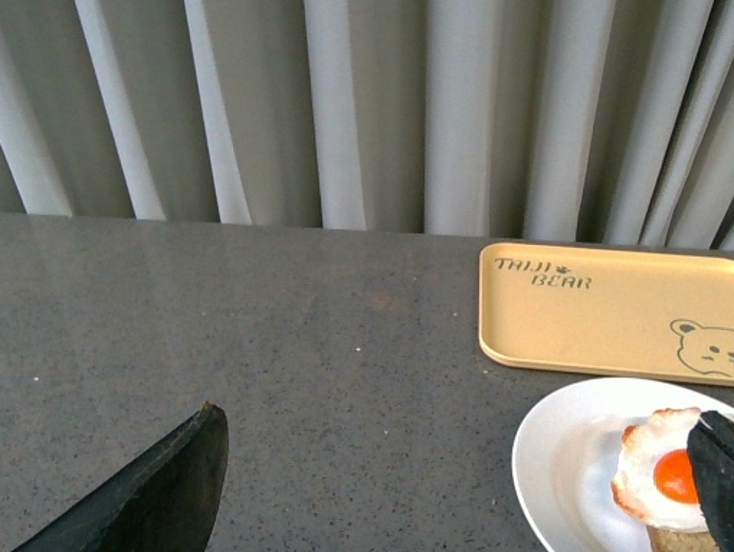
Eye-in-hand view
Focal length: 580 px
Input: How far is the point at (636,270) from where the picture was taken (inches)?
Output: Approximately 25.1in.
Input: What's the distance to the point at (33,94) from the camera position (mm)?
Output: Approximately 713mm.
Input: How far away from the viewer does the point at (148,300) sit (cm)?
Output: Approximately 61.4cm.
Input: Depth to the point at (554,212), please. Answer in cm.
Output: Approximately 67.6cm.
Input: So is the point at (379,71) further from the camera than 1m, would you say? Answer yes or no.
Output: No.
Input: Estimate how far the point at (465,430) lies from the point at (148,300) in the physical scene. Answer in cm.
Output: Approximately 36.6cm.
